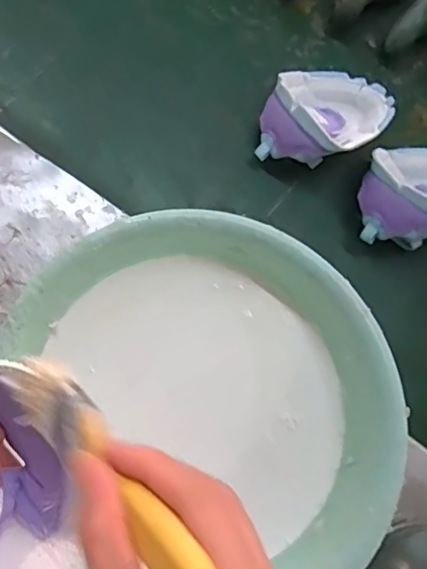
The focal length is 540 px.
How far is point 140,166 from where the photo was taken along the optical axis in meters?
0.63

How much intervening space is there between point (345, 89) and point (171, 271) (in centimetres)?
31.5

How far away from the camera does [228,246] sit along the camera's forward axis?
1.539 ft

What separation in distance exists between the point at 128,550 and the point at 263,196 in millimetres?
467

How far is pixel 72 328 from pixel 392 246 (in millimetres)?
354

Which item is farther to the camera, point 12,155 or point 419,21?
point 419,21

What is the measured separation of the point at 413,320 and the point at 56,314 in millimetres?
372

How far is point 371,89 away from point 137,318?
37.4cm

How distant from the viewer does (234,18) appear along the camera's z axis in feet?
2.00

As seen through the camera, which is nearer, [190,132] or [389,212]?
[389,212]

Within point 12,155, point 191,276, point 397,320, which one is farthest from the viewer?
point 397,320

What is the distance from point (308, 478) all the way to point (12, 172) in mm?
409

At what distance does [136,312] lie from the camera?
1.546ft

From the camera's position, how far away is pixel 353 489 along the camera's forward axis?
0.44 metres

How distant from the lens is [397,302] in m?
0.60

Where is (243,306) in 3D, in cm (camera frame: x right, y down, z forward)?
(2.4, 1.9, 48.6)

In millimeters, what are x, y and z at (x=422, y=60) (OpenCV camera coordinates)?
(233, -257, 656)

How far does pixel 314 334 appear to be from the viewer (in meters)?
0.48

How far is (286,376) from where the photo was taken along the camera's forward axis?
0.48 metres

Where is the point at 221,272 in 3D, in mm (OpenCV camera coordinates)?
(4, -11, 486)

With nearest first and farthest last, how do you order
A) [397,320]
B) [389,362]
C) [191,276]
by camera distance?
[389,362] < [191,276] < [397,320]

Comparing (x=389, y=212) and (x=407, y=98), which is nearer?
(x=389, y=212)

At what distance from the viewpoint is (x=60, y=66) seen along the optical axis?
1.933ft
